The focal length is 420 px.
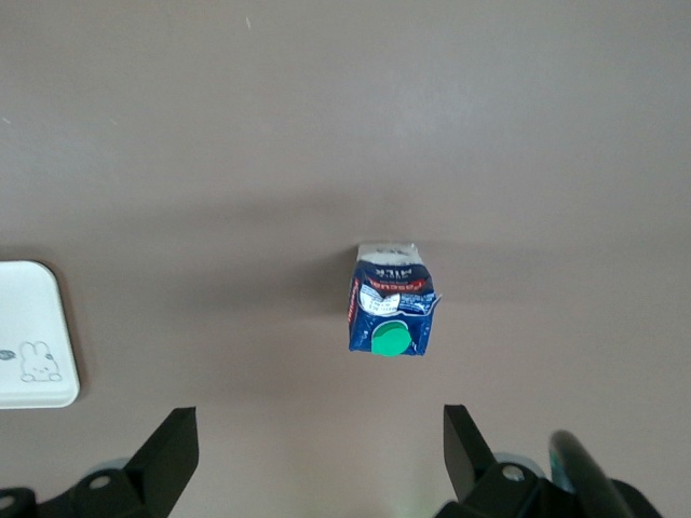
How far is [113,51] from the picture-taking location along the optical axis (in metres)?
0.489

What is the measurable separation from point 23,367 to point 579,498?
0.729 m

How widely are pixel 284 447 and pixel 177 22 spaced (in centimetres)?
58.4

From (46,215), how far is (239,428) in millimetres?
395

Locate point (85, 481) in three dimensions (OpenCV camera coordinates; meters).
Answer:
(-0.065, 0.055, 0.102)

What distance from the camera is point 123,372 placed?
0.601 metres

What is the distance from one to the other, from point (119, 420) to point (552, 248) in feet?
2.173

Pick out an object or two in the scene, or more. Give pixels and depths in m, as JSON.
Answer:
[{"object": "milk", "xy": [392, 314], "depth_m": 0.345}, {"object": "tray", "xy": [31, 335], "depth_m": 0.582}]

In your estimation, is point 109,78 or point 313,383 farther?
point 313,383

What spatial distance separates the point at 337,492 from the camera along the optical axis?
643 millimetres

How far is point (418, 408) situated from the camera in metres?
0.599

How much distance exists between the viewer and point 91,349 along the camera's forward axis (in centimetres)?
59.2

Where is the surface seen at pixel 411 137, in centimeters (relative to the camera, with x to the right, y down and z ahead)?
(7.7, -14.8, 50.2)

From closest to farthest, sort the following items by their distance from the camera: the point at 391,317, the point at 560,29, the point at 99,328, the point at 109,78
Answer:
the point at 391,317
the point at 560,29
the point at 109,78
the point at 99,328

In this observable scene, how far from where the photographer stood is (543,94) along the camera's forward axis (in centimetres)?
48.4

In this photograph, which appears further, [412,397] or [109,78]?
[412,397]

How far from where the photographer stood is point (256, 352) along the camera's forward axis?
584mm

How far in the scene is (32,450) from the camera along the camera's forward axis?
641 mm
